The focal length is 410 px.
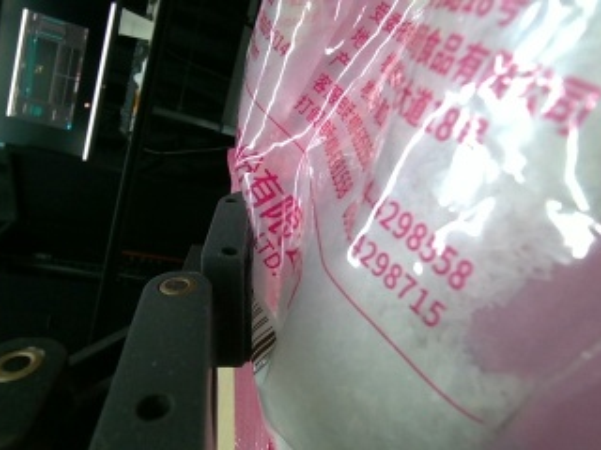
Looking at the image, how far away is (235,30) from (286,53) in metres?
1.63

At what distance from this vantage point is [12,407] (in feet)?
0.16

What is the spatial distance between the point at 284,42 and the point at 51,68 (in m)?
1.49

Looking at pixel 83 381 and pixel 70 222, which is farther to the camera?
pixel 70 222

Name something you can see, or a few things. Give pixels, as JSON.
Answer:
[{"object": "bag", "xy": [466, 233]}]

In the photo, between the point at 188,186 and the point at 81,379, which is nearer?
the point at 81,379

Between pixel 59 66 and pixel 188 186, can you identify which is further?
pixel 188 186

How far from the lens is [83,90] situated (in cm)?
132.1

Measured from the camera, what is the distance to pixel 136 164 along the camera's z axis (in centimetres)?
106.6

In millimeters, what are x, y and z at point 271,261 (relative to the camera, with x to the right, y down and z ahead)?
(-7, 9, 96)

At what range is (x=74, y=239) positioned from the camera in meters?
1.57

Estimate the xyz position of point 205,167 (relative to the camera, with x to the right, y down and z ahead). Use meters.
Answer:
(-0.385, -0.231, 1.632)

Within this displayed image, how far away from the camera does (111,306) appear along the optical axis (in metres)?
1.29

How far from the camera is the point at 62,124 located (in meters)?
1.33

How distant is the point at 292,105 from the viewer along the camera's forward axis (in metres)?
0.12

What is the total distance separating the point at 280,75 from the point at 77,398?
93mm

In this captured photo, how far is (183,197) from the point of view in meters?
1.63

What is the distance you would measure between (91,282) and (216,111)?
2.629ft
